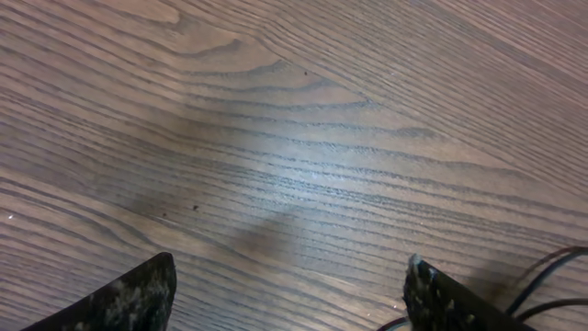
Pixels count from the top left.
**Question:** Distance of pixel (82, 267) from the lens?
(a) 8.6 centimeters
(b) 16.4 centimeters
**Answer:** (b)

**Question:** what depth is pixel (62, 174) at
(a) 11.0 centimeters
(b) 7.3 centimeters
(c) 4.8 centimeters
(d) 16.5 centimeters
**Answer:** (d)

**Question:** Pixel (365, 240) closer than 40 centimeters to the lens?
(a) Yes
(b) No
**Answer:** (a)

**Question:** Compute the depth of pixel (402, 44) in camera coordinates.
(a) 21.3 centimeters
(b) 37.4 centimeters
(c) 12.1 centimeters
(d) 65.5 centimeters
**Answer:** (a)

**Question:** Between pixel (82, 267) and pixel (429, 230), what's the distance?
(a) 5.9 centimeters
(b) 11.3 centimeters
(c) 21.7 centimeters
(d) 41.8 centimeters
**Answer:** (c)

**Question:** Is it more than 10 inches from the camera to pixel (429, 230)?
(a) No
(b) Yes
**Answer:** (a)

